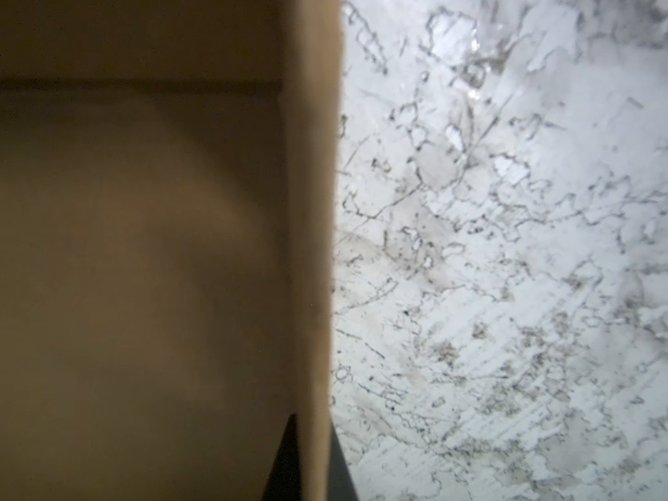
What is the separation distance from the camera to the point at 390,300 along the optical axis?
0.102 metres

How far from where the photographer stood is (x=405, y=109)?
8.6 cm

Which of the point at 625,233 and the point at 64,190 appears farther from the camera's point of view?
the point at 625,233

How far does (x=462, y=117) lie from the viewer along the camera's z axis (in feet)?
0.292

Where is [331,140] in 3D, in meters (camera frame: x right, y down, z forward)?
(-0.001, -0.027, 0.082)

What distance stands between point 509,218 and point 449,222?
19 mm

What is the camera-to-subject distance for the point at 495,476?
0.134m

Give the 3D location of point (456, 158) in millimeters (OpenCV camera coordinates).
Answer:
(34, -24, 92)

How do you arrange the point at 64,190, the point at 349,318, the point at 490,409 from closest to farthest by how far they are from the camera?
the point at 64,190 → the point at 349,318 → the point at 490,409

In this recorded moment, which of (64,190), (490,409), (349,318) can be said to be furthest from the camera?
(490,409)

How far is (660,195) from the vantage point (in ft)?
0.351

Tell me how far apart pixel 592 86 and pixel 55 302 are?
0.529ft

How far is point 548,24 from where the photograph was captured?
86 mm

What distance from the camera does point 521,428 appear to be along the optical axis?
0.128 metres

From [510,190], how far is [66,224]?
126 millimetres

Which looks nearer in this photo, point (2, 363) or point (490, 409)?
point (2, 363)

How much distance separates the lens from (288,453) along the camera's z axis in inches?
2.59

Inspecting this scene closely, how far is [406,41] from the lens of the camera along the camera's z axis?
81 millimetres

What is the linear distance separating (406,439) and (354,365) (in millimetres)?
40

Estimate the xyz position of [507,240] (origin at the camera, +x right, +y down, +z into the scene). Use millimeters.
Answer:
(54, -3, 103)

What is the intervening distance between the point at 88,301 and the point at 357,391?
0.090m

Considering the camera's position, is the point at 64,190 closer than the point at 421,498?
Yes

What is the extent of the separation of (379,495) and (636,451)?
0.364ft
